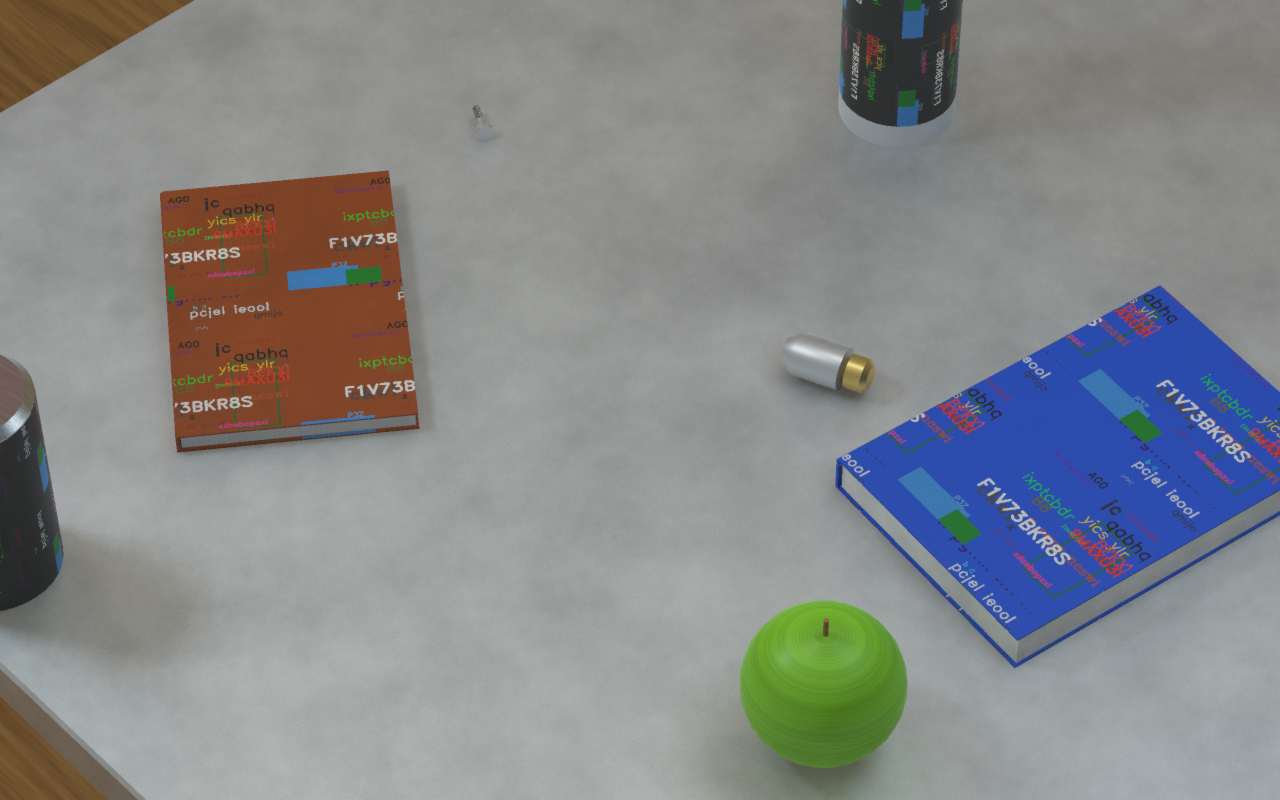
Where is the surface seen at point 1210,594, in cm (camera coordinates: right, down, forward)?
(27.3, 9.3, 185.7)

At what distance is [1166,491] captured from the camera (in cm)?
187.4

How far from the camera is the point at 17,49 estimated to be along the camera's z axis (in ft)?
10.331

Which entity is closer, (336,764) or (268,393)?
(336,764)

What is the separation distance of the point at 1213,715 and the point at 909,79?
40.8 cm

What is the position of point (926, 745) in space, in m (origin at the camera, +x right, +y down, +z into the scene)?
(0.133, 0.160, 1.796)

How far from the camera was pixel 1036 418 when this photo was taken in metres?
1.907

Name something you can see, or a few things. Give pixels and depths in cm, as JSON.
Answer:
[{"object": "book", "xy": [286, 312], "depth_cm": 197.3}, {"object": "plug", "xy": [827, 362], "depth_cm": 193.5}]

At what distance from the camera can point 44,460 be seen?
1.816 metres

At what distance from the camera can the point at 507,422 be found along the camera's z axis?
193.6cm

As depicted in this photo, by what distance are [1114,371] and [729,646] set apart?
25.0 cm

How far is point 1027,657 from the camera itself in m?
1.830

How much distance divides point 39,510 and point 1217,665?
1.832ft

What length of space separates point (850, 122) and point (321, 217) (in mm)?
288

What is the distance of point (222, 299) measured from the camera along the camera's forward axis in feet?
6.496

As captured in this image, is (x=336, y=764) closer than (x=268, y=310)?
Yes

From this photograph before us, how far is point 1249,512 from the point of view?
1874 mm
